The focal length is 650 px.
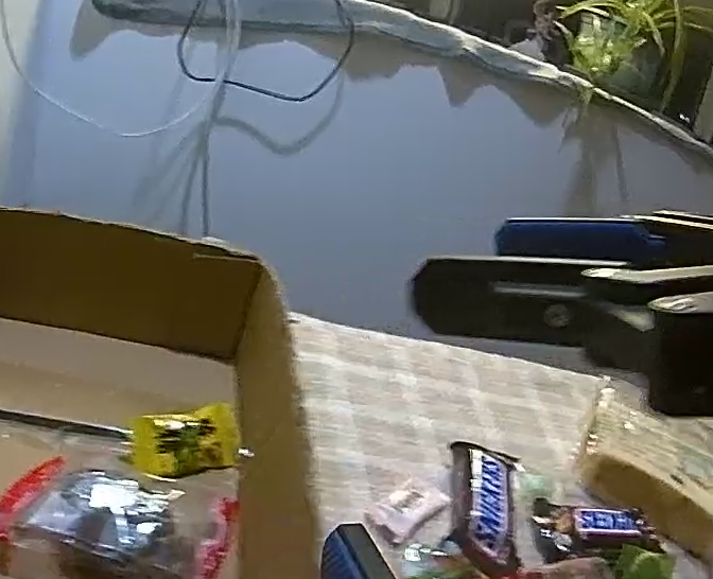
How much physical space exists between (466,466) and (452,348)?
14.0 centimetres

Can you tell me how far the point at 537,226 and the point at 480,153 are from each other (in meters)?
0.614

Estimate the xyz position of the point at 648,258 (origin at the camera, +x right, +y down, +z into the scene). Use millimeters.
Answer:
(97, -12, 200)

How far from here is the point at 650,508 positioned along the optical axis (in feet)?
1.123

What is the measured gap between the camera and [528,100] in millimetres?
792

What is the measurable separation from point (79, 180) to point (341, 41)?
0.351 metres

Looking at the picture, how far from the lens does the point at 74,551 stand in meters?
0.187

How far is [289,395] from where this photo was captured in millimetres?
242

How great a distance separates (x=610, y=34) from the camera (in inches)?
30.12

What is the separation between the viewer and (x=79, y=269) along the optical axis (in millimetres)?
303

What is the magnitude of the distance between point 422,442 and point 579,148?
62.5cm

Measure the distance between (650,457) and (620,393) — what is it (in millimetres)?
52

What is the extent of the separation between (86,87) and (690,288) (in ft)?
2.314

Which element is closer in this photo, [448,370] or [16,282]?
[16,282]

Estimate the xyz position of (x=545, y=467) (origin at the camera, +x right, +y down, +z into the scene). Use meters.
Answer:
(0.114, 0.097, 0.361)

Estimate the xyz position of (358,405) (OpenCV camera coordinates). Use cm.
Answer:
(0.2, 6.1, 34.8)

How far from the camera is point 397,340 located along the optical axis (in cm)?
42.7

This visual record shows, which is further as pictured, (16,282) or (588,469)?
(588,469)

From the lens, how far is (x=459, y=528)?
275 millimetres

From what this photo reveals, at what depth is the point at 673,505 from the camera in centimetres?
33.8

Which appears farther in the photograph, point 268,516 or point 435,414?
point 435,414

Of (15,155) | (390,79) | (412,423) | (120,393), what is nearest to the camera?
(120,393)

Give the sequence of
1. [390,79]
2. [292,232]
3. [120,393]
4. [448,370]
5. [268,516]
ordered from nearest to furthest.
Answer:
[268,516]
[120,393]
[448,370]
[390,79]
[292,232]
